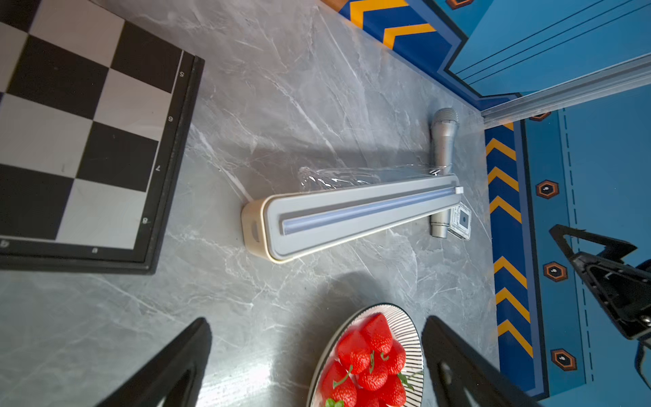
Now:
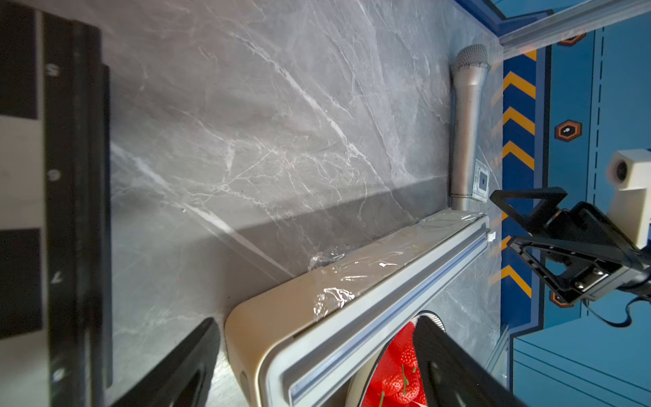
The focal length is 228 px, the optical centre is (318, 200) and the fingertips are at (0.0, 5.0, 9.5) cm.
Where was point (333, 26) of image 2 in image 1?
[332, 82]
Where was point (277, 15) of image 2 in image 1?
[295, 71]
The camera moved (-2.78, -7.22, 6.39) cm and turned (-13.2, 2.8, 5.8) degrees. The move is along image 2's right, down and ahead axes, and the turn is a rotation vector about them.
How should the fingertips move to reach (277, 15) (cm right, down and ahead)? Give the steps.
In image 1: (295, 71)
Lens distortion: small, but non-square pixels can throw off triangulation
Depth ≈ 17.6 cm
Right of the camera ≈ -3.2 cm
Down from the camera ≈ -13.4 cm
From the fingertips = (right, down, depth) - fingertips = (-3.2, -13.4, 17.6) - (0.0, 5.0, 9.5) = (-3.2, -18.4, 8.1) cm
Between the fingers? no
